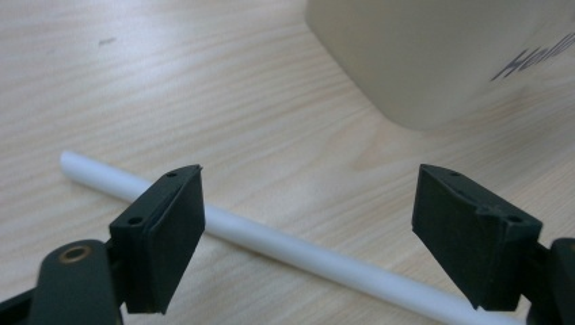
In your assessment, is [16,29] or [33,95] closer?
[33,95]

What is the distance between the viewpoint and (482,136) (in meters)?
0.191

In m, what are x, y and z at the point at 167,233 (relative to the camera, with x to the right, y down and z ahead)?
(-0.029, 0.017, 0.072)

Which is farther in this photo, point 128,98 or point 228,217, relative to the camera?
point 128,98

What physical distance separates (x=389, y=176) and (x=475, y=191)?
0.089 m

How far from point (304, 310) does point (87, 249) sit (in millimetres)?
92

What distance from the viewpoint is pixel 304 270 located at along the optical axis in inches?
5.27

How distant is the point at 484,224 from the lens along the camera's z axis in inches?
2.69

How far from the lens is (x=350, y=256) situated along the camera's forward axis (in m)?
0.139

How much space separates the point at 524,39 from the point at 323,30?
0.390 ft

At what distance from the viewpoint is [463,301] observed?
13.2 cm

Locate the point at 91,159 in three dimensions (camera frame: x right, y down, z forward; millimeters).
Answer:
(-96, -2, 143)

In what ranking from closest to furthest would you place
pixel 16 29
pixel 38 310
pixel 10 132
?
pixel 38 310 < pixel 10 132 < pixel 16 29

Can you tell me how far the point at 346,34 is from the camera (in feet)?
0.616

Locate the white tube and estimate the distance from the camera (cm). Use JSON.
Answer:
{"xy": [285, 245], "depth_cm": 13.3}

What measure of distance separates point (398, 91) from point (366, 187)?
60 millimetres

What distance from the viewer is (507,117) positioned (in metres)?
0.203

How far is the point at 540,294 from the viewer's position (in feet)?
0.202
